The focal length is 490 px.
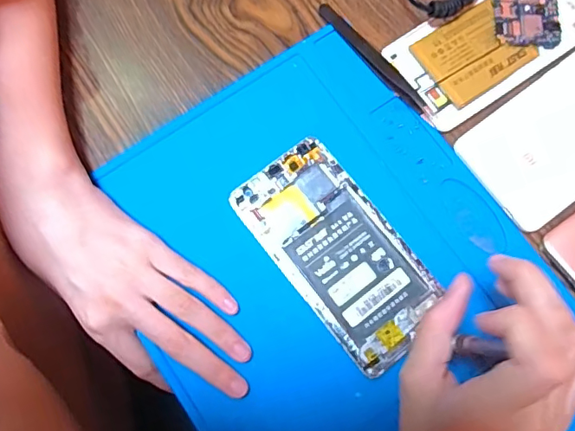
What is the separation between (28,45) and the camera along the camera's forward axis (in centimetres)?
30.3

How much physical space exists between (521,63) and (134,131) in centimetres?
26.6

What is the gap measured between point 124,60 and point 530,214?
0.288 metres

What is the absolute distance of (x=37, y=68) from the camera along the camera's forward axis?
0.302 m

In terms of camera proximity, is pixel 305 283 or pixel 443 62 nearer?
pixel 305 283

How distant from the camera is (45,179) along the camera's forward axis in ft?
0.925

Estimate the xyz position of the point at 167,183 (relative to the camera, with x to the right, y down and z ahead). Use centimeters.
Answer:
(-7.8, -2.1, 32.1)

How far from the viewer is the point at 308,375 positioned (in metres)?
0.294

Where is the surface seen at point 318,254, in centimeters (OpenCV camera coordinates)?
(1.9, 2.4, 30.6)

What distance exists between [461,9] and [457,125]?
8.2cm

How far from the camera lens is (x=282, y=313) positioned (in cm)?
30.1

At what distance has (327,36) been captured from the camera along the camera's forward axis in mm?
342

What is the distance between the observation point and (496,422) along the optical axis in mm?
204

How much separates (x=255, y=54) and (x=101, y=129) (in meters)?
0.116

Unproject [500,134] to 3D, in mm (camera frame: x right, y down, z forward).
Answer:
(140, -53, 325)

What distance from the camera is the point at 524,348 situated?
184 millimetres

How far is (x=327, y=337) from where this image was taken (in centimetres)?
29.8

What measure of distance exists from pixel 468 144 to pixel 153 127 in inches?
8.24

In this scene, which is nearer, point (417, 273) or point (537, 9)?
point (417, 273)

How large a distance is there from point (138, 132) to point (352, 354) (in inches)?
7.81
